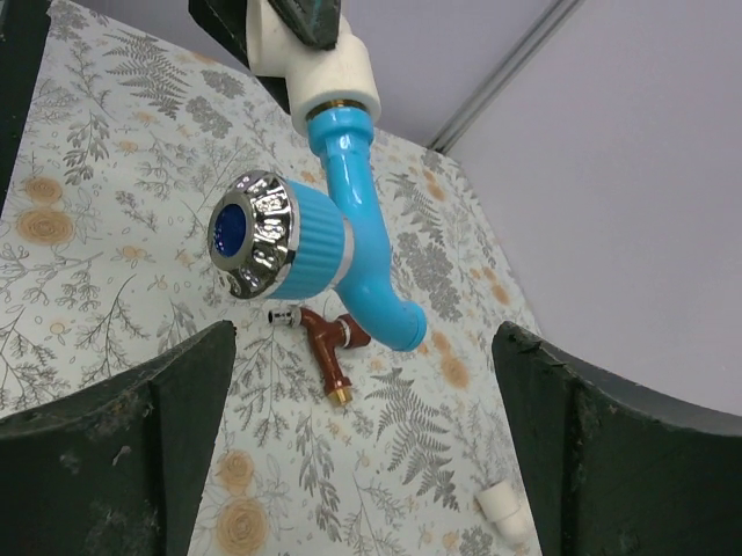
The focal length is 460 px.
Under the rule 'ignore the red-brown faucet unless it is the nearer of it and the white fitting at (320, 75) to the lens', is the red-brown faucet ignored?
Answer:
yes
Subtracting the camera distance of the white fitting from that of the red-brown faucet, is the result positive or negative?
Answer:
positive
